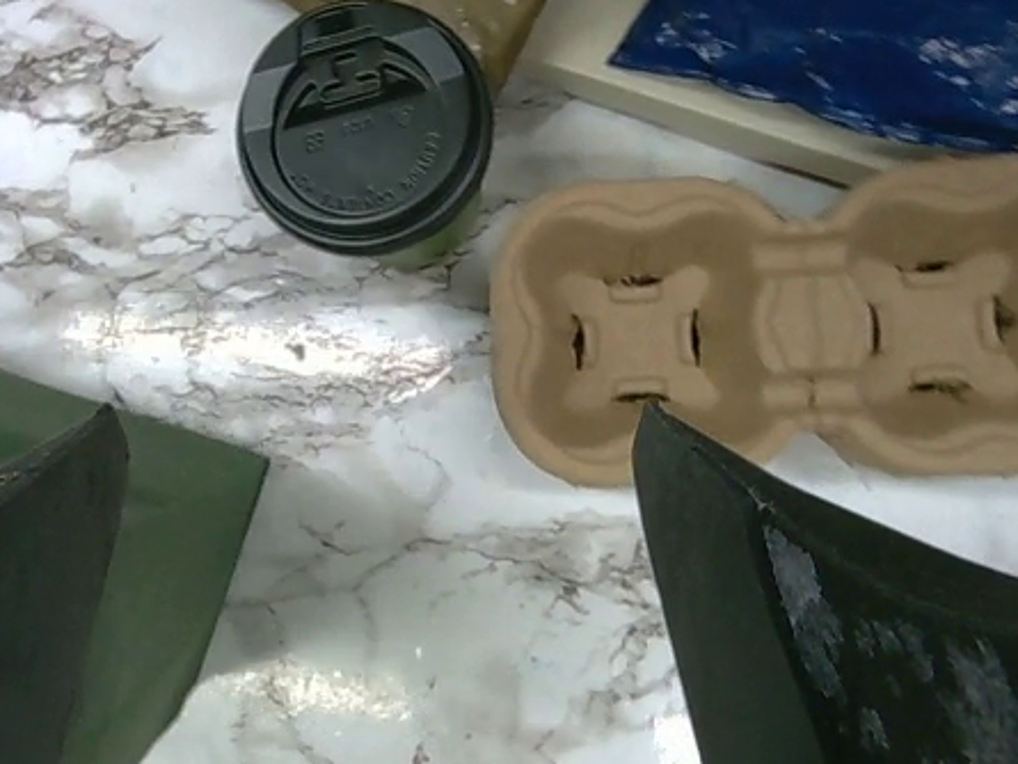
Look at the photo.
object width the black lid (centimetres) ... 9
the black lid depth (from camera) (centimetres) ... 30
